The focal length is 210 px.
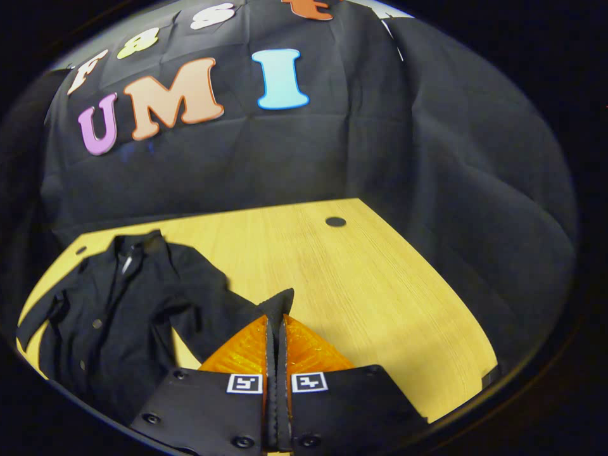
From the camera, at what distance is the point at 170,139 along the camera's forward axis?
0.57m

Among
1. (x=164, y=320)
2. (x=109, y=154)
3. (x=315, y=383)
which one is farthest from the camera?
(x=109, y=154)

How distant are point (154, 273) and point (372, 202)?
773mm

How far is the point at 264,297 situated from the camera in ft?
1.00

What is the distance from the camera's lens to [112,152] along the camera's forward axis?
20.64 inches

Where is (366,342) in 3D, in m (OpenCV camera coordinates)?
(0.089, 0.166, 0.227)

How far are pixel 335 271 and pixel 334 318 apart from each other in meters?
0.11

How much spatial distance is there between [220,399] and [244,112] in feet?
2.48

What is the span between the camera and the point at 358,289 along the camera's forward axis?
0.33 m

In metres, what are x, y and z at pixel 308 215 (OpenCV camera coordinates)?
(0.013, -0.042, 0.586)

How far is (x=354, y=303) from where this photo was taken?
0.969 ft

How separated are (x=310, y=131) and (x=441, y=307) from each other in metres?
0.67

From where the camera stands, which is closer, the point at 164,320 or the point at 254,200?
the point at 164,320

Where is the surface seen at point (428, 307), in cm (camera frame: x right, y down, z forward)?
(21.6, 14.0, 28.1)

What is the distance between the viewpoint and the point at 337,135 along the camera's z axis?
25.91 inches

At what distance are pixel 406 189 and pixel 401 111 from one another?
0.37 metres

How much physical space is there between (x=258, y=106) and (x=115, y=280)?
2.301ft

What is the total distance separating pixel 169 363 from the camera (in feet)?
0.56

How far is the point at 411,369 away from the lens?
0.18m

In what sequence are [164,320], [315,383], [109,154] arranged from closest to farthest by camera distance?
[315,383] → [164,320] → [109,154]

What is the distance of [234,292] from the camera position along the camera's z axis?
1.033 feet

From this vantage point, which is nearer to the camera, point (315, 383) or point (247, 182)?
point (315, 383)

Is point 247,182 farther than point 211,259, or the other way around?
point 247,182
